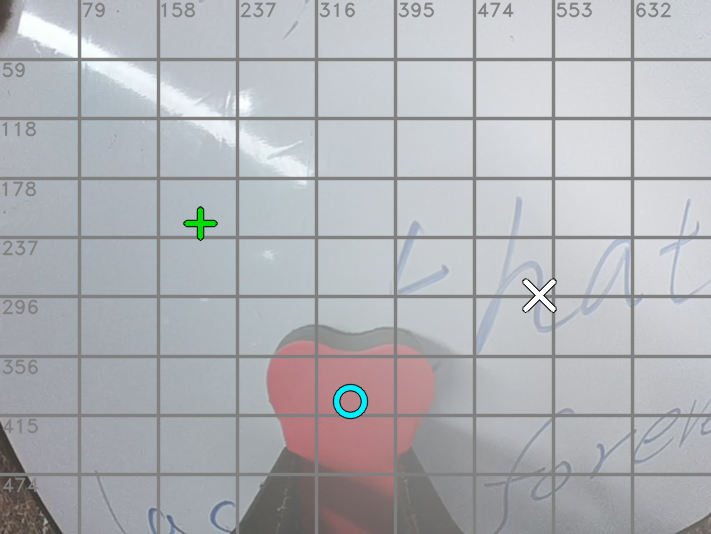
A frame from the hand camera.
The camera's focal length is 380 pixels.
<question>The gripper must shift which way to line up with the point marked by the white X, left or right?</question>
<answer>right</answer>
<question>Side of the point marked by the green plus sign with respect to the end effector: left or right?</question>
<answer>left</answer>
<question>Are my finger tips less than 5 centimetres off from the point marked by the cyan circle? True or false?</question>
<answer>true</answer>
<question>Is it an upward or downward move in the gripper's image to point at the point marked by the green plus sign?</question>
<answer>up</answer>
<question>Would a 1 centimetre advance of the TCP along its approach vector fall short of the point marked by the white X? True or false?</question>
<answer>true</answer>
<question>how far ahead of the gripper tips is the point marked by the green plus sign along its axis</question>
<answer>approximately 2.7 centimetres</answer>
